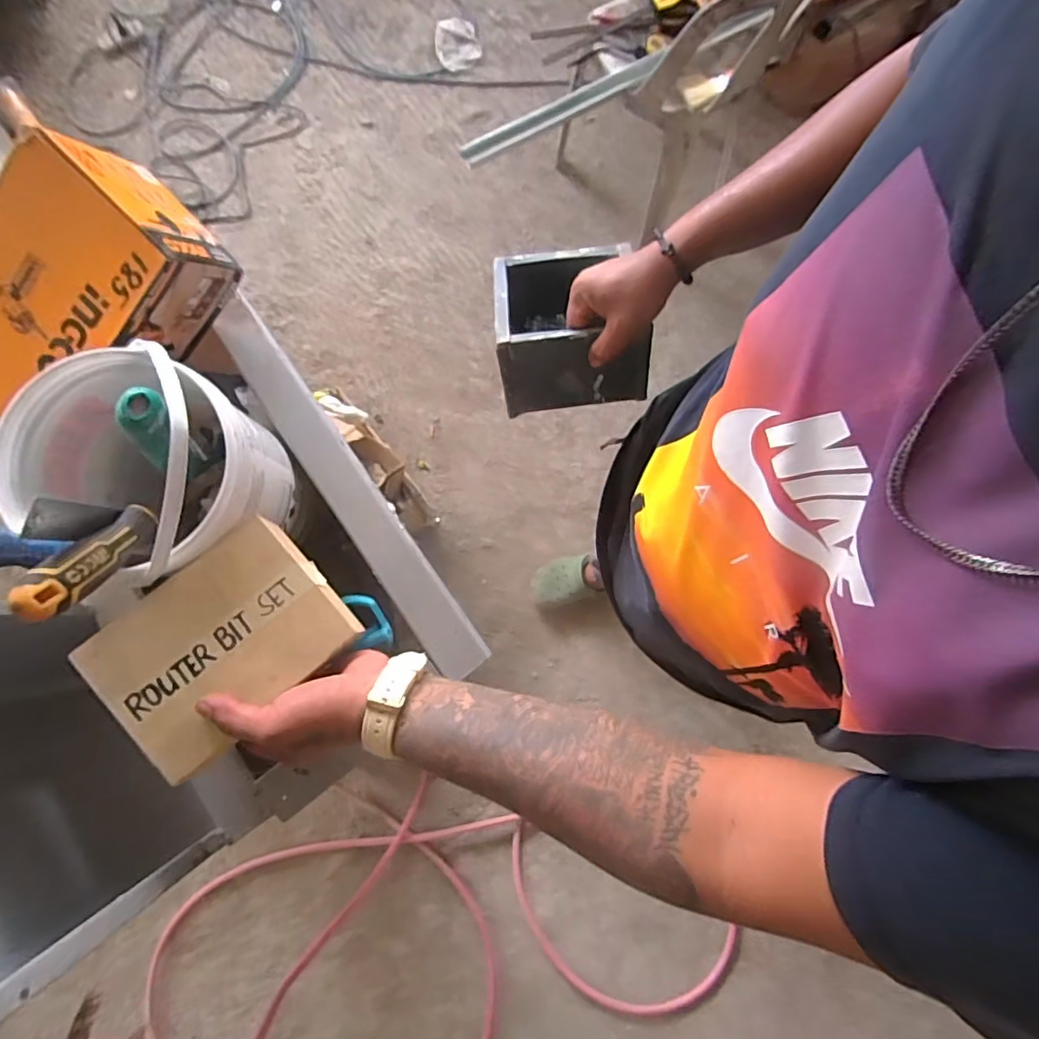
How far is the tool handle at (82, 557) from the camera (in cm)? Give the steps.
Edge pixels: (10, 612), (157, 520)
Physical size ≈ 11.9 cm
Apparent size = √((157 - 10)² + (612 - 520)²) = 173 px
Focal length ≈ 550 px
Depth = focal length · physical size / apparent size = 550 · 11.9 / 173 = 37.8 cm
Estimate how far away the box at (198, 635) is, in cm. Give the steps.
Edge pixels: (118, 722), (316, 565)
Physical size ≈ 19.1 cm
Apparent size = √((316 - 118)² + (722 - 565)²) = 253 px
Depth = focal length · physical size / apparent size = 550 · 19.1 / 253 = 41.5 cm
